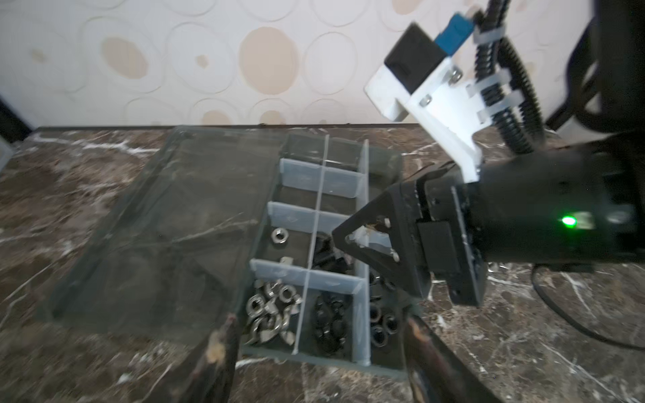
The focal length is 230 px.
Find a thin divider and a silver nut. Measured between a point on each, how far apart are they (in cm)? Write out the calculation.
Thin divider: at (319, 196), depth ≈ 30.3 cm
Silver nut: at (281, 234), depth ≈ 32.2 cm
Difference in the image plane ≈ 7.4 cm
Depth difference = 32.2 - 30.3 = 1.9 cm
Total distance = sqrt(difference in the image plane^2 + depth difference^2) = sqrt(7.4^2 + 1.9^2) = 7.6 cm
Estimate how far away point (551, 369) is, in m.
0.272
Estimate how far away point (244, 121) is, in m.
0.476
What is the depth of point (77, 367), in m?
0.221
